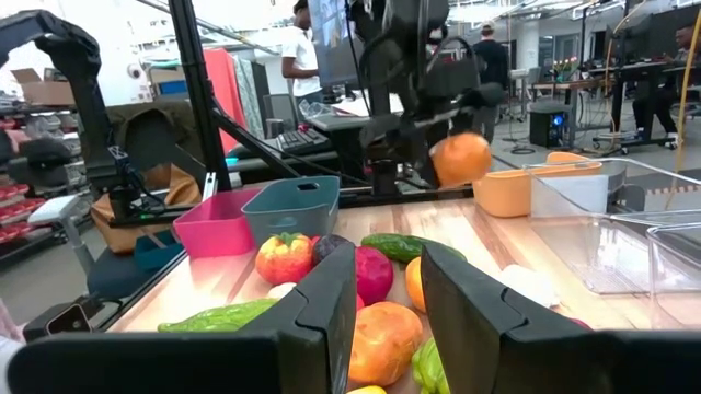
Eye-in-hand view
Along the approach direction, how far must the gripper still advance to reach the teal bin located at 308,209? 0.414 m
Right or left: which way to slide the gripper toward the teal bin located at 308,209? left
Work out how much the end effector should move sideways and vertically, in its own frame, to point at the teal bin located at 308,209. left by 0.083 m and down by 0.153 m
